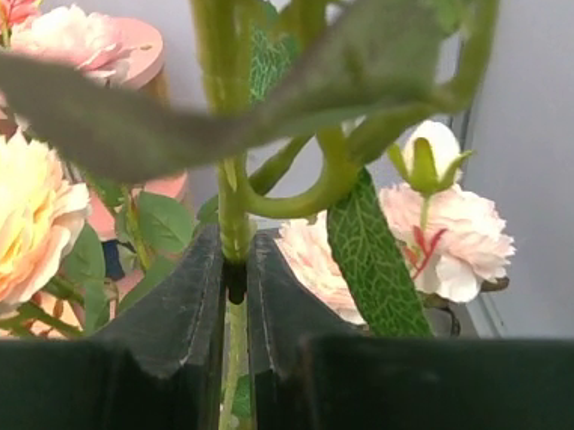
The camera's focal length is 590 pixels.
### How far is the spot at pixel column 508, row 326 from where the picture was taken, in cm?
Approximately 76.1 cm

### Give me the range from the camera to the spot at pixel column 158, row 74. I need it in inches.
Approximately 23.2 in

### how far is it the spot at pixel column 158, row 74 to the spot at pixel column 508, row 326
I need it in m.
Approximately 0.521 m

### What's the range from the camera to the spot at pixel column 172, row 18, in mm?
Approximately 714 mm

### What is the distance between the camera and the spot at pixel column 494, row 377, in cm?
Approximately 3.4 cm

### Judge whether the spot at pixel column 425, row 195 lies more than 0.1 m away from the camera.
Yes

